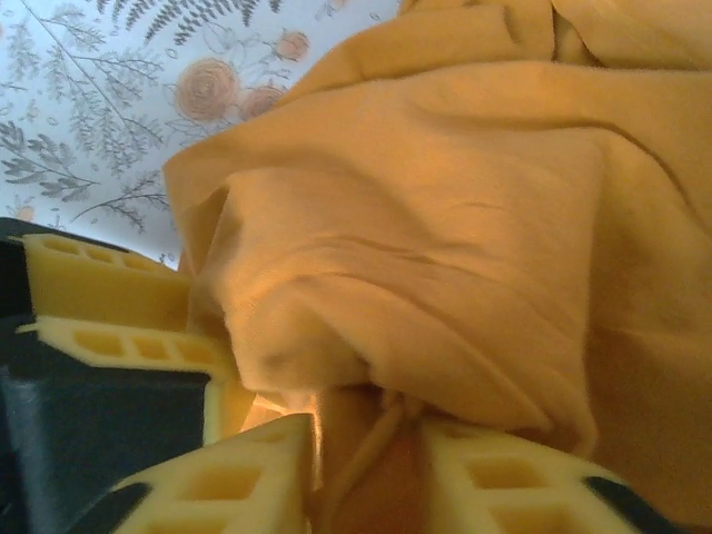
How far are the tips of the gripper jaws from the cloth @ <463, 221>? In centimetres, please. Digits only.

5.6

